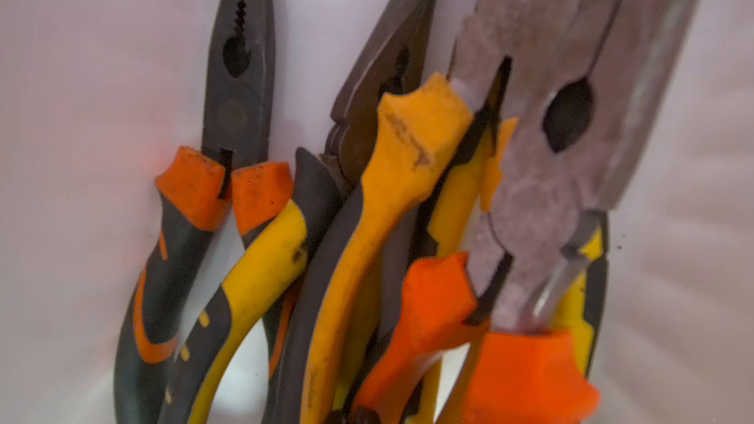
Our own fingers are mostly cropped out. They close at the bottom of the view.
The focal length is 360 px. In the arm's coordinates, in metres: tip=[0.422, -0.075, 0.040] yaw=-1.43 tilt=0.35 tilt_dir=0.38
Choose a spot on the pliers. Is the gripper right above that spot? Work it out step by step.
Pliers: at (389, 64)
Spot straight below the gripper: (371, 372)
Gap right in the picture ≈ 0.006 m
Gap up in the picture ≈ 0.087 m
Picture right, in the arm's axes = (cos(yaw), sin(yaw)) = (cos(-1.43), sin(-1.43)) = (0.140, -0.990)
Picture up, in the arm's axes = (-sin(yaw), cos(yaw)) = (0.990, 0.140)
Move = gap right · picture right + gap up · picture up = 0.006 · (0.140, -0.990) + 0.087 · (0.990, 0.140) = (0.087, 0.006) m
New position = tip + move = (0.422, -0.075) + (0.087, 0.006) = (0.509, -0.069) m
Distance to move = √(0.087² + 0.006²) = 0.087 m
Lined up (within 0.02 m)? 0.087 ≥ 0.02, so no
